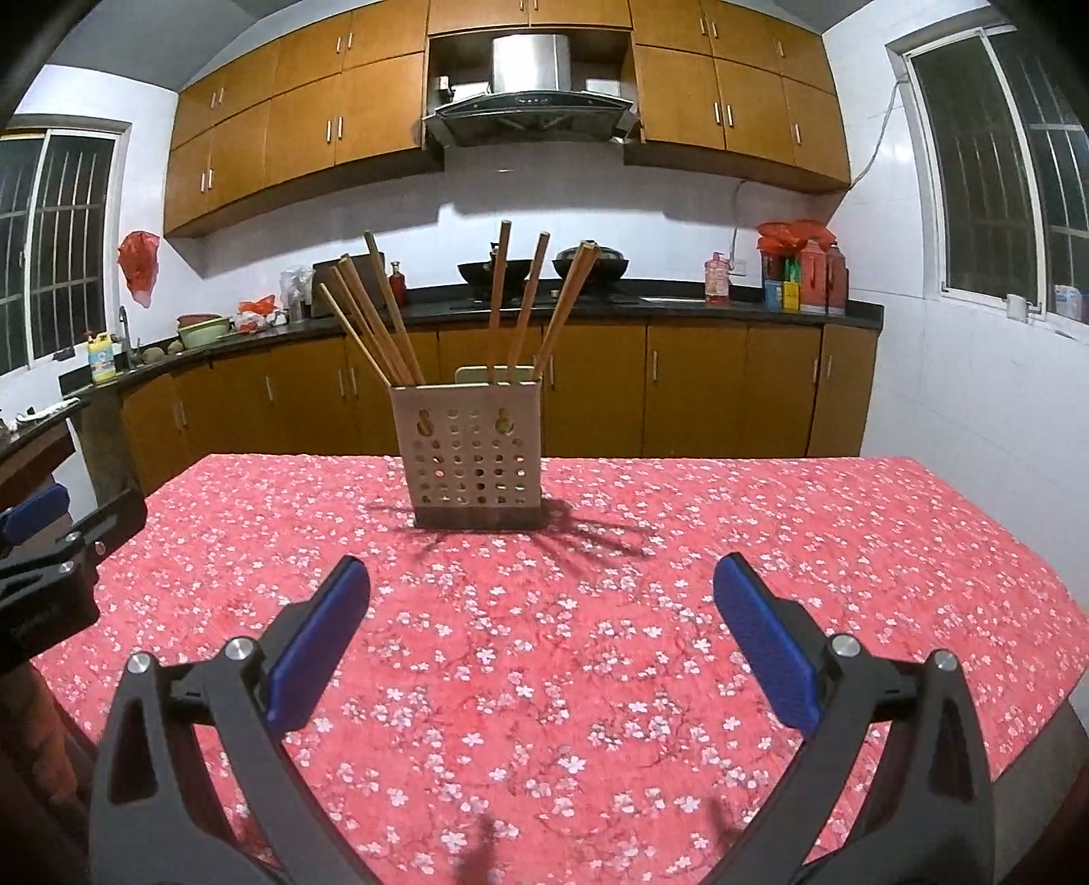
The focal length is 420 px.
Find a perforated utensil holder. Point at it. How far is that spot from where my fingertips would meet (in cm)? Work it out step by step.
Where the fingertips would meet: at (545, 559), depth: about 12.9 cm
Perforated utensil holder: at (467, 440), depth: about 36.0 cm
Ahead = object depth - fingertip depth = 36.0 - 12.9 = 23.1 cm
Right of the fingertips: about -6.6 cm
Down from the fingertips: about -3.9 cm
Straight-line distance = sqrt(ahead^2 + right^2 + down^2) = sqrt(23.1^2 + (-6.6)^2 + (-3.9)^2) = 24.3 cm
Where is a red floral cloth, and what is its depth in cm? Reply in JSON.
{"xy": [550, 704], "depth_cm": 21.1}
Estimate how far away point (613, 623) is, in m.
0.27
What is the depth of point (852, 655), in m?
0.06
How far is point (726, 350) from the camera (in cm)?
146.8
